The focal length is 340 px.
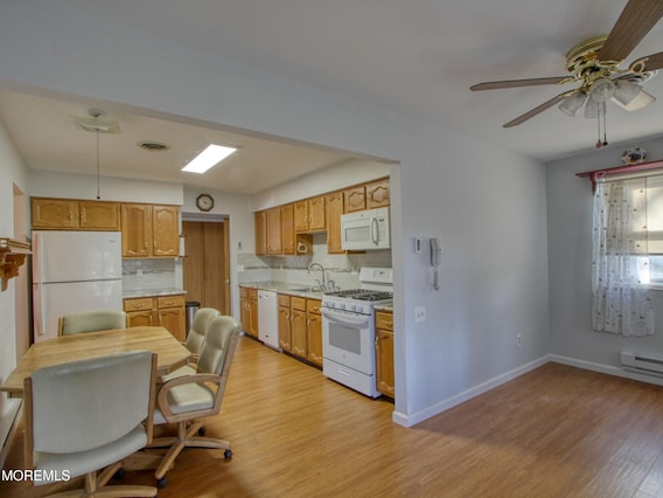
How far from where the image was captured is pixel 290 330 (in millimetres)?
4606

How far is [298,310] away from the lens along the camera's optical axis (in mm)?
4431

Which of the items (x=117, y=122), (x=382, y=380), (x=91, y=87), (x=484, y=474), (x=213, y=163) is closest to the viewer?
(x=91, y=87)

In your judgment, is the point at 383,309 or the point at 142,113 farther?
the point at 383,309

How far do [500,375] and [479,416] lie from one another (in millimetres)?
871

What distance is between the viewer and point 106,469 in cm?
208

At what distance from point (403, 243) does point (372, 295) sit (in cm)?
110

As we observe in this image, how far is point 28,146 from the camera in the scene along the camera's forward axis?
3.29 meters

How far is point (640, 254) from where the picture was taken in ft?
11.7

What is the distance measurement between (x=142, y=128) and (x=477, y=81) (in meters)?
2.59

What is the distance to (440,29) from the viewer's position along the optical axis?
66.9 inches

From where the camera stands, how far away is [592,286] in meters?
3.91

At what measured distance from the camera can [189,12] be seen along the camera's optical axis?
155 centimetres

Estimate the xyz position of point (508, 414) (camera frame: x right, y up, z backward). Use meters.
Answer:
(1.52, -1.42, -2.97)

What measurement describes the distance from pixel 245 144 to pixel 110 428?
2.51 m

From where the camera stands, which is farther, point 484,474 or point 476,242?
point 476,242

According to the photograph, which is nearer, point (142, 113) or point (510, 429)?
point (142, 113)

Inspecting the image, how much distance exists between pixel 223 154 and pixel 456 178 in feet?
7.77

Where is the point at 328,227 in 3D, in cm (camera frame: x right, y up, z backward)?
(-4, 28, -441)

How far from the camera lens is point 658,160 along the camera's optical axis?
11.2ft

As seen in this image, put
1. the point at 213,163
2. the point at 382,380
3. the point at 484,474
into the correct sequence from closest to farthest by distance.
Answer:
the point at 484,474 → the point at 382,380 → the point at 213,163

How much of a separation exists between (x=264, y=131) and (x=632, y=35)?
1.74 metres

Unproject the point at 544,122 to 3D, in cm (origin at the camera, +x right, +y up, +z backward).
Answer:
(181, 108, -293)
